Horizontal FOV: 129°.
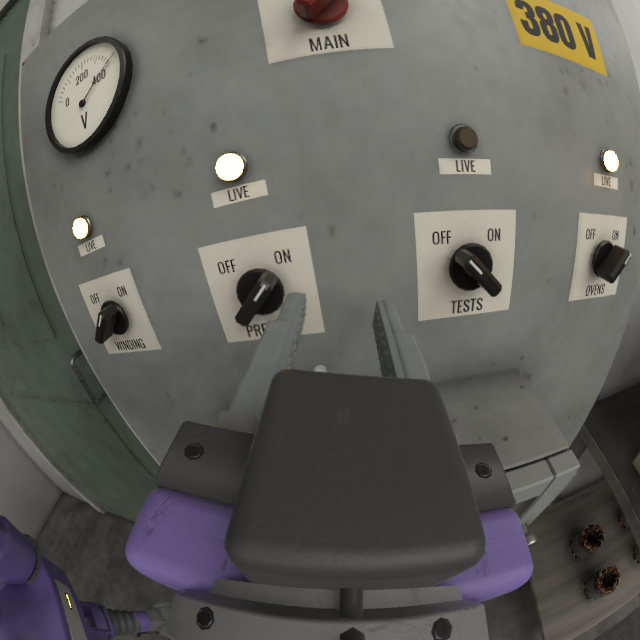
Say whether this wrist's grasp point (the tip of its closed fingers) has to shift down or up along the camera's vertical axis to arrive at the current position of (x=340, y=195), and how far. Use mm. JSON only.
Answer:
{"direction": "up", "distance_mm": 82}

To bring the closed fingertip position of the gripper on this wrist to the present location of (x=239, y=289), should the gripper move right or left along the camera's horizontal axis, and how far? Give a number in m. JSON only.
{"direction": "left", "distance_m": 0.076}

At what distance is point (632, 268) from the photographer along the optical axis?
180mm

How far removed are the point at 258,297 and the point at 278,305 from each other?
31 mm

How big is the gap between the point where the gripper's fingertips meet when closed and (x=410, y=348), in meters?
0.060

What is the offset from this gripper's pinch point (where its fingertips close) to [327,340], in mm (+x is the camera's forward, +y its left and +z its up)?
(76, 6, -24)

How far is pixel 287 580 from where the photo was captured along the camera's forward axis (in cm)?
2.4

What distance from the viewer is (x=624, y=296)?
197 mm

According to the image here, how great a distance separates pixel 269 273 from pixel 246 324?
4.2cm

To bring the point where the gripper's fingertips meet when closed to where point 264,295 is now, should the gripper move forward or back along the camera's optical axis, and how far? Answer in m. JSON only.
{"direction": "forward", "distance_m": 0.025}

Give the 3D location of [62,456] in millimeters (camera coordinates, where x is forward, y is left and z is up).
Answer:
(778, 1138, -603)

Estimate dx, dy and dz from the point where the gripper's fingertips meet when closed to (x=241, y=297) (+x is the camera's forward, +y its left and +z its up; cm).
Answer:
(5.3, 7.5, 1.2)

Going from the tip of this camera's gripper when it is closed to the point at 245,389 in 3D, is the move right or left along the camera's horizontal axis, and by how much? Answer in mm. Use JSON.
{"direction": "left", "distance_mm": 36}

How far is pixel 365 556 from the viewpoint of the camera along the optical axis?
22 mm

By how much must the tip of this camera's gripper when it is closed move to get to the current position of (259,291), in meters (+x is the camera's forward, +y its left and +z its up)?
(0.023, 0.054, 0.013)

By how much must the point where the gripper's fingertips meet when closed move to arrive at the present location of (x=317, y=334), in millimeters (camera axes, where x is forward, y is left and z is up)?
(74, 14, -19)

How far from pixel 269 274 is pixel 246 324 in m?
0.041

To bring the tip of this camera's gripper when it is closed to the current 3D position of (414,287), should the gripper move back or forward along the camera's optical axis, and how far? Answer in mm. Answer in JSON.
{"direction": "forward", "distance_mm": 49}

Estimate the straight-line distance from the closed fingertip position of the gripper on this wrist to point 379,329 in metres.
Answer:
0.032

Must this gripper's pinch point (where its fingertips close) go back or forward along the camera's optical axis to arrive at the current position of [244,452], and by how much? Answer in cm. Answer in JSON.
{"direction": "back", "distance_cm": 11.1}
